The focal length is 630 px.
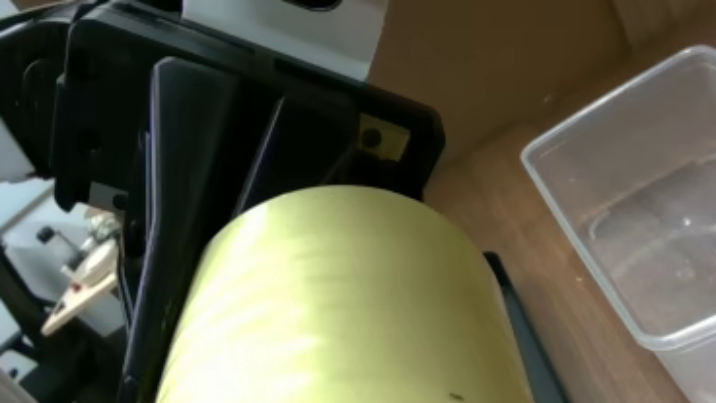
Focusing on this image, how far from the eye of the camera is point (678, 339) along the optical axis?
0.34 metres

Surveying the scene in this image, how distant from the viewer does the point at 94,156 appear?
0.17 metres

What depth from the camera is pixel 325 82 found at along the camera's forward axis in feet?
0.53

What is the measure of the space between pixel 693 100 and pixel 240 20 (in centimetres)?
55.1

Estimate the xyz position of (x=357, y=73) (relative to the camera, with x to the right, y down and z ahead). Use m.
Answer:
(0.000, -0.033, 0.168)

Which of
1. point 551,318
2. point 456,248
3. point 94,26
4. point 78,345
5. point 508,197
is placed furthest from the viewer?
point 78,345

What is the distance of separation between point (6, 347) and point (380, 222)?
2.48m

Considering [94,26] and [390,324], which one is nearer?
[390,324]

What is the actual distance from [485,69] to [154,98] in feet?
2.60

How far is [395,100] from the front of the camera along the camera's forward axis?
17.2cm

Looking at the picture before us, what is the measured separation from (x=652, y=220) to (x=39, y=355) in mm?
2211

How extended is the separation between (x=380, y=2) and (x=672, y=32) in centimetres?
83.0

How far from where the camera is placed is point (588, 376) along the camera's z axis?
0.49 meters

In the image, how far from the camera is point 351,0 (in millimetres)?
150

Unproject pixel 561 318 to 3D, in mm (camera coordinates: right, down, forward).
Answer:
(180, 104, 556)

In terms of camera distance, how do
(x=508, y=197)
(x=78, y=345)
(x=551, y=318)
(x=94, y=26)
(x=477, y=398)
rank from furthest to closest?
(x=78, y=345)
(x=508, y=197)
(x=551, y=318)
(x=94, y=26)
(x=477, y=398)

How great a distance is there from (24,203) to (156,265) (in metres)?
2.44

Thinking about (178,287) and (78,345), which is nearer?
(178,287)

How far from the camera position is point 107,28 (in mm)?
149

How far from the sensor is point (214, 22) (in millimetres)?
163

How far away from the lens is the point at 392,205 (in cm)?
11.2

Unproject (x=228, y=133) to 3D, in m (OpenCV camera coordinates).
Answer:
(-0.028, -0.014, 0.136)

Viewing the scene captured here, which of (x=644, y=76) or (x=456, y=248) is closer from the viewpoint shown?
(x=456, y=248)
